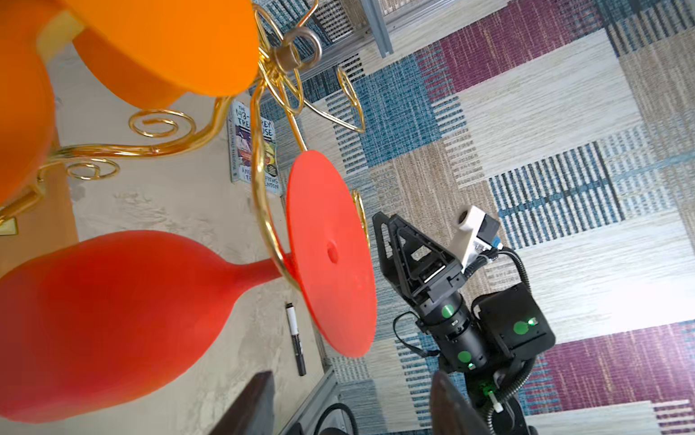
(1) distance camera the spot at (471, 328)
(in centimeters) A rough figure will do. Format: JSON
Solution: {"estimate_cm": 37}
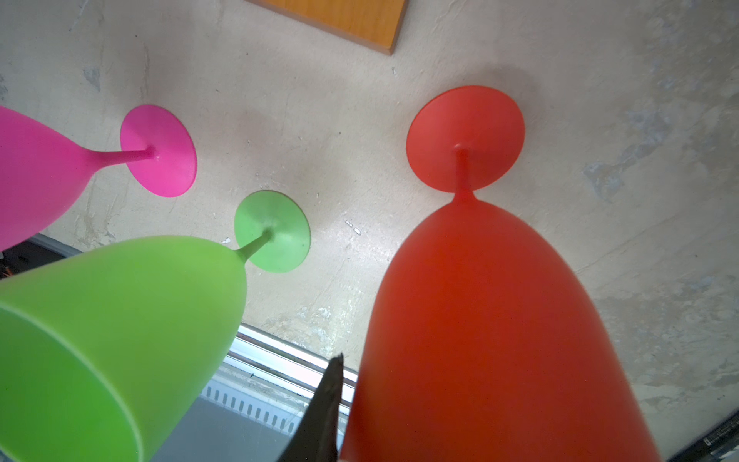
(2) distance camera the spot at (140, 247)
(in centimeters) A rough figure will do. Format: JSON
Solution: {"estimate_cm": 11}
